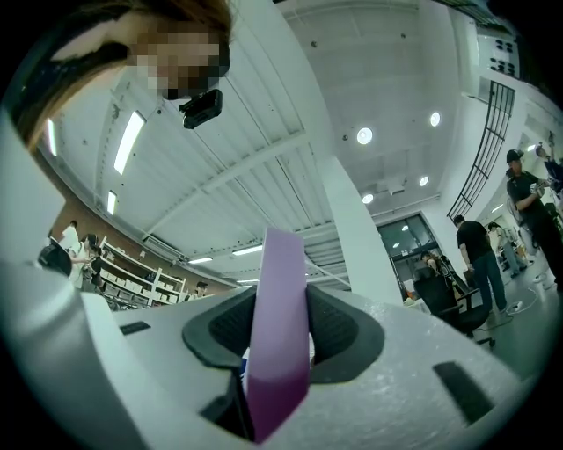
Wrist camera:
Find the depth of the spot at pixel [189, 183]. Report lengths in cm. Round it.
199 cm
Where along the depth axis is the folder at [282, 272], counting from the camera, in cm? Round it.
10 cm
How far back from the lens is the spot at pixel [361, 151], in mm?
4255 mm
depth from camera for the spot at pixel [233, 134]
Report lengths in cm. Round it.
143 cm
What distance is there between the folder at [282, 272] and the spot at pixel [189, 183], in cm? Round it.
260 cm
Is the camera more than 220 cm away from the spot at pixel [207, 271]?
yep
